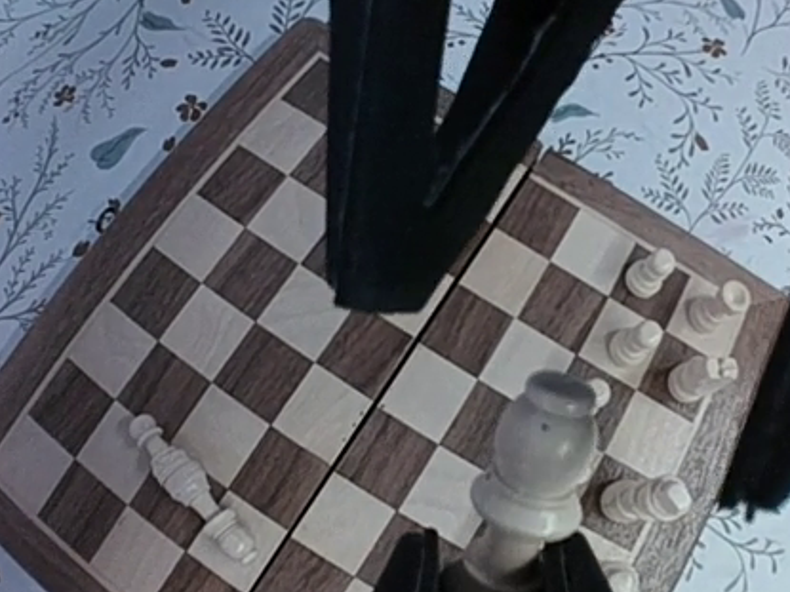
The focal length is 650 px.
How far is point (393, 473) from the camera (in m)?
0.233
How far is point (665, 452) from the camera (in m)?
0.253
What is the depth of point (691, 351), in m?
0.274
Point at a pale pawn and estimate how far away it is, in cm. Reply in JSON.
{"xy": [699, 377], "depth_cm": 25.4}
